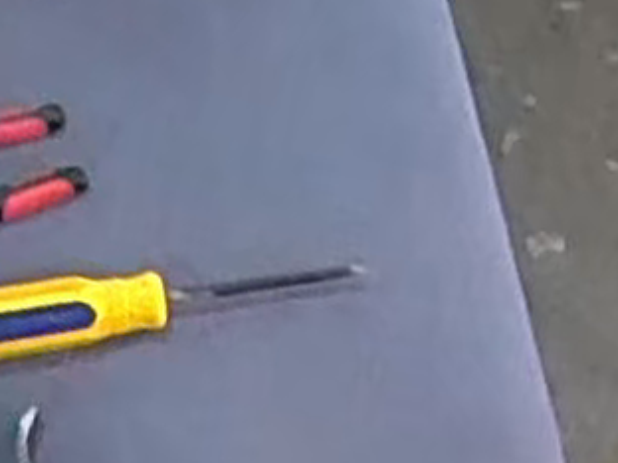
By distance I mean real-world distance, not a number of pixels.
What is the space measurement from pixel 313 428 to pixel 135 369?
0.264 ft

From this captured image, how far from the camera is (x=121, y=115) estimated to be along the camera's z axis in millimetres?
739

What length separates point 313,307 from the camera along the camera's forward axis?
2.317ft

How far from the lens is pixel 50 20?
2.524ft

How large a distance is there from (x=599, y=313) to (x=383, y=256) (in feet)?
2.827

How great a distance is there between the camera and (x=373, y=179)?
74.2cm

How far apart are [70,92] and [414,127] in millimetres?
166

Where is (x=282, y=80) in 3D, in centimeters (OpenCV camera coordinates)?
(-1.3, -7.4, 76.7)

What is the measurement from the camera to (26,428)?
2.146ft

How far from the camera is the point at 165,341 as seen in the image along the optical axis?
68.6cm

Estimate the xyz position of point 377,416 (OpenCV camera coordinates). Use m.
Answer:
(0.030, 0.080, 0.692)

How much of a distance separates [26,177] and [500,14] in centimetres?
105.7

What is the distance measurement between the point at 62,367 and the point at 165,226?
8.2 cm

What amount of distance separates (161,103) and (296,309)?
123 mm

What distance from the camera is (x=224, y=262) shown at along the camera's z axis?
708 mm

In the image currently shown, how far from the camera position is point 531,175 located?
1639 millimetres

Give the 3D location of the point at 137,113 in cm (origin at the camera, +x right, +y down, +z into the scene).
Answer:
(-8.1, -5.6, 74.3)

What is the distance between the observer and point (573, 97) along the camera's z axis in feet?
5.558
